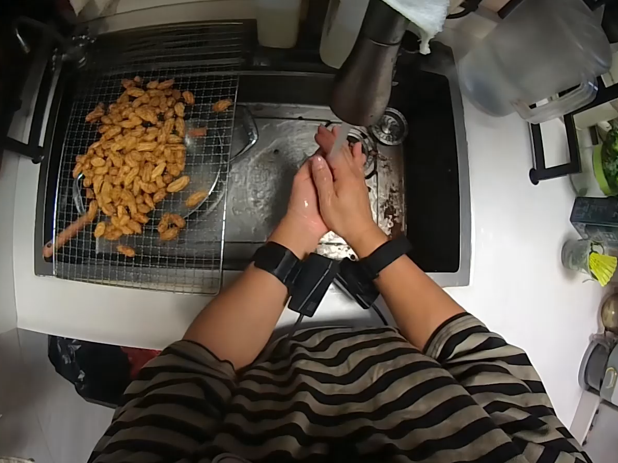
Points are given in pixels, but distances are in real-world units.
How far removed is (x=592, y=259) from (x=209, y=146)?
79.7 centimetres

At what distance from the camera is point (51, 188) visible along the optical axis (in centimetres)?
39.9

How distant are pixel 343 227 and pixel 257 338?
162 millimetres

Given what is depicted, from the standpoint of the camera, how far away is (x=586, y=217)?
0.478m

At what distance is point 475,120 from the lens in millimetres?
493

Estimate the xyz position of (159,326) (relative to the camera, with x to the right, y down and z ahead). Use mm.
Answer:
(-222, 141, 422)

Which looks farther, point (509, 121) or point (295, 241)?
point (509, 121)

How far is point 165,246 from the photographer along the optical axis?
426 mm

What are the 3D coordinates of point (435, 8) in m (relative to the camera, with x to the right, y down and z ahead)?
(0.072, -0.125, 0.137)

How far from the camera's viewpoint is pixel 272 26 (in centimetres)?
39.8

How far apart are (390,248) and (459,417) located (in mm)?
208

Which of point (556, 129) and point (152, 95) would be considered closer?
point (152, 95)

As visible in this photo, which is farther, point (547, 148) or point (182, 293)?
point (547, 148)

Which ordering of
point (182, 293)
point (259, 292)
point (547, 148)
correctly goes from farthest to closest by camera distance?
point (547, 148) → point (182, 293) → point (259, 292)

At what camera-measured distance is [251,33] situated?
1.455 feet

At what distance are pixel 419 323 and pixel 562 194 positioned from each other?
1.654 feet

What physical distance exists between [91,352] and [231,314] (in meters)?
0.377

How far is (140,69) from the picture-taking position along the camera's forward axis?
42.6 centimetres

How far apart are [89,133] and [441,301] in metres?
0.561

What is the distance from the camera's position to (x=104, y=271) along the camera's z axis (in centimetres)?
40.9

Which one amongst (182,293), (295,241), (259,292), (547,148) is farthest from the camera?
(547,148)

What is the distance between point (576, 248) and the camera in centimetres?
46.8

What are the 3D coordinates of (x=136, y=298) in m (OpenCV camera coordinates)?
(-0.255, 0.098, 0.415)
